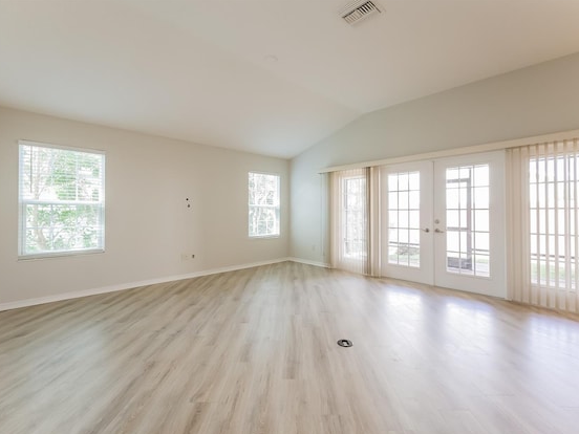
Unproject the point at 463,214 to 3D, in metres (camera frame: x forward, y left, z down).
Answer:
(3.98, -2.58, -0.04)

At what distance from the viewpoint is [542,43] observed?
2.99 m

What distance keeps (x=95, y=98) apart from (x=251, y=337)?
346 cm

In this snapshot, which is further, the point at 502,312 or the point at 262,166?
the point at 262,166

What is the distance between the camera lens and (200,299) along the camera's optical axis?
3.63 metres

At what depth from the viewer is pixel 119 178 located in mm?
4062

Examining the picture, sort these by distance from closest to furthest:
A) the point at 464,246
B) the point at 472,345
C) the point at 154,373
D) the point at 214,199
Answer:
the point at 154,373
the point at 472,345
the point at 464,246
the point at 214,199

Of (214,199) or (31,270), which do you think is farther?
(214,199)

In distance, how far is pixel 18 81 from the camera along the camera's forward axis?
112 inches

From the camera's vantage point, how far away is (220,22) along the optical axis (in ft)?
8.67

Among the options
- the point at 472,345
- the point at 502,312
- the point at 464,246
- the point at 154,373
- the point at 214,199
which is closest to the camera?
the point at 154,373

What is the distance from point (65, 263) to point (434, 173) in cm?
559

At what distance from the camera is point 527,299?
3436mm

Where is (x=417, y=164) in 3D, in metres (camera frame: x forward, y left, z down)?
(4.42, -2.12, -0.88)

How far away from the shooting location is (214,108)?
4028 millimetres

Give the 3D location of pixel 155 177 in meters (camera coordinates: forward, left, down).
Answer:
(4.45, 2.27, -0.66)

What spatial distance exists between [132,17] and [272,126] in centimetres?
265

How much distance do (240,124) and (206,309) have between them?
3076mm

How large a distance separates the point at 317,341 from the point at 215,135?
3898 mm

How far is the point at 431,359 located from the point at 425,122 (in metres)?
3.63

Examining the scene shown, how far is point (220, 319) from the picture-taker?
294cm

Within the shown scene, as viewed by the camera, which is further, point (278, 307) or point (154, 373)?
point (278, 307)

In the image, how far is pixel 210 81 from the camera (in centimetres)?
347
